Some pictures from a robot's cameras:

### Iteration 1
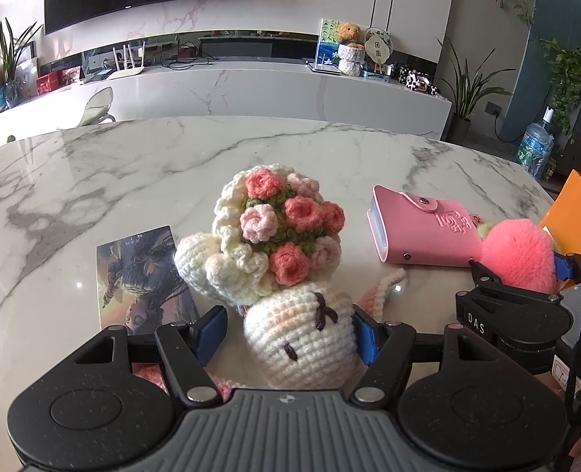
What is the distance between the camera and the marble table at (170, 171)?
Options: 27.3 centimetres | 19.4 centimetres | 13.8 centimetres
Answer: 27.3 centimetres
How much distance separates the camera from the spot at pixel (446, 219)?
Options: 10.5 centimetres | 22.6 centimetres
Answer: 22.6 centimetres
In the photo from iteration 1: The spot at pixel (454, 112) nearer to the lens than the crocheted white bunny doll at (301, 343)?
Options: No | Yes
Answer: No
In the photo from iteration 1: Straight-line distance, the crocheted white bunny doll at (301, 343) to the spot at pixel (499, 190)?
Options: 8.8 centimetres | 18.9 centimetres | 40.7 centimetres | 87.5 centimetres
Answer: 40.7 centimetres

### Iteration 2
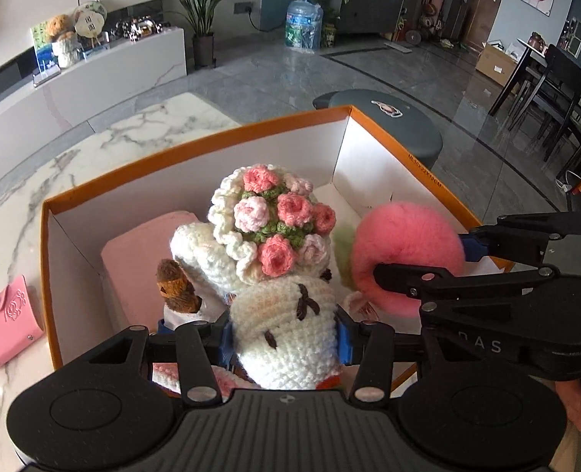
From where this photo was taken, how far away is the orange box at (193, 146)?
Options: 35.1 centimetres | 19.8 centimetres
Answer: 19.8 centimetres
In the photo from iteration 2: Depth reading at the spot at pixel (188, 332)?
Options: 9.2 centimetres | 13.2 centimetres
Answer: 9.2 centimetres
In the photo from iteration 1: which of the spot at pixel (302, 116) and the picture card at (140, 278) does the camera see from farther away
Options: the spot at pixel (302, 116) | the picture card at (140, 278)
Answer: the spot at pixel (302, 116)

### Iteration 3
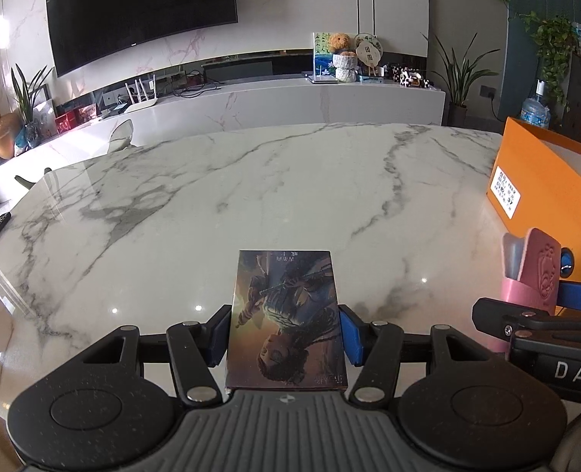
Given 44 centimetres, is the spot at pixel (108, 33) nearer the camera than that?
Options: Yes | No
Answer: No
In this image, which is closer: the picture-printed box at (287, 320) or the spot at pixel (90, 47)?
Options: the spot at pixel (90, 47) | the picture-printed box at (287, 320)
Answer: the picture-printed box at (287, 320)
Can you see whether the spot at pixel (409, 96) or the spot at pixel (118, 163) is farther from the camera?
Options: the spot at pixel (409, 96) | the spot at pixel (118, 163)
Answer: the spot at pixel (409, 96)

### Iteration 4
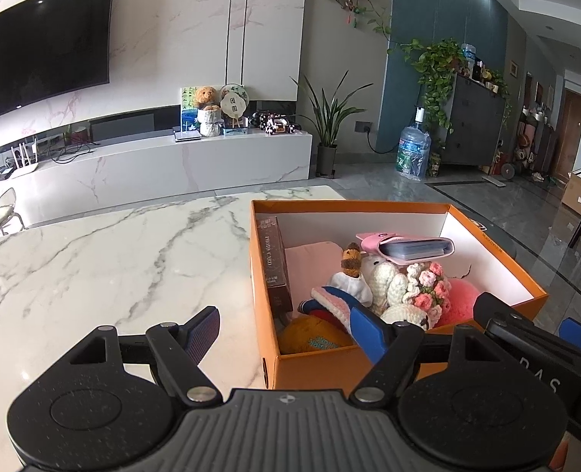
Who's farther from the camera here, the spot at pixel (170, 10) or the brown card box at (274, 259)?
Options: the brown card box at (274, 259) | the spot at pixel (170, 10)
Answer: the spot at pixel (170, 10)
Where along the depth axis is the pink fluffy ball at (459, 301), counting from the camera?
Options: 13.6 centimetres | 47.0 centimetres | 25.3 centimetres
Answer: 25.3 centimetres
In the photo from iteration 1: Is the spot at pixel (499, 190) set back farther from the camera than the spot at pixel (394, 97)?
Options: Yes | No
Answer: No
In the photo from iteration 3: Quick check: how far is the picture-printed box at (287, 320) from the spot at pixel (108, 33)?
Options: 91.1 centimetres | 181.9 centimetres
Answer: 181.9 centimetres
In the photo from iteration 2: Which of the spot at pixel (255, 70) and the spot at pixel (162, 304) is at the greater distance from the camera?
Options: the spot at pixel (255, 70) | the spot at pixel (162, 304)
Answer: the spot at pixel (255, 70)
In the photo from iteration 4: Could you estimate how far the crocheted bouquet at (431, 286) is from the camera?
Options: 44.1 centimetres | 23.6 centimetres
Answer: 23.6 centimetres
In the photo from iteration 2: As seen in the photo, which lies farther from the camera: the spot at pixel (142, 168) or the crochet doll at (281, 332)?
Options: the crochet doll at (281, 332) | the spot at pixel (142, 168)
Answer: the spot at pixel (142, 168)
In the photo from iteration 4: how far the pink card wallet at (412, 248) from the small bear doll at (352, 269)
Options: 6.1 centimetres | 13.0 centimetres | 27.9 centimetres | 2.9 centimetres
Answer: 6.1 centimetres
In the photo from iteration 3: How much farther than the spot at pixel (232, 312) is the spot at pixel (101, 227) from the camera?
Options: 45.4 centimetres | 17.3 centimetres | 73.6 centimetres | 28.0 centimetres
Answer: 17.3 centimetres
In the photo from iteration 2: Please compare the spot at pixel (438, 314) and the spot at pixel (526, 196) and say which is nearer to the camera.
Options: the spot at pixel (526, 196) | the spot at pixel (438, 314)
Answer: the spot at pixel (438, 314)
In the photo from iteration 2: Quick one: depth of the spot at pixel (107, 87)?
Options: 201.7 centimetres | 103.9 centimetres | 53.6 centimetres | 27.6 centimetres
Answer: 103.9 centimetres
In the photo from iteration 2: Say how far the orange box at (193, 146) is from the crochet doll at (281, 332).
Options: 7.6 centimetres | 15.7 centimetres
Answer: 15.7 centimetres
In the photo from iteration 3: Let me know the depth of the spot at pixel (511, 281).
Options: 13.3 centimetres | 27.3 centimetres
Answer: 13.3 centimetres
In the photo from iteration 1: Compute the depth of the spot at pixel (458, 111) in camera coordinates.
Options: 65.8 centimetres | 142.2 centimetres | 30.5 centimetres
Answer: 142.2 centimetres
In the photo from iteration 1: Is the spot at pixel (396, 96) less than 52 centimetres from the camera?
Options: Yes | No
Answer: No
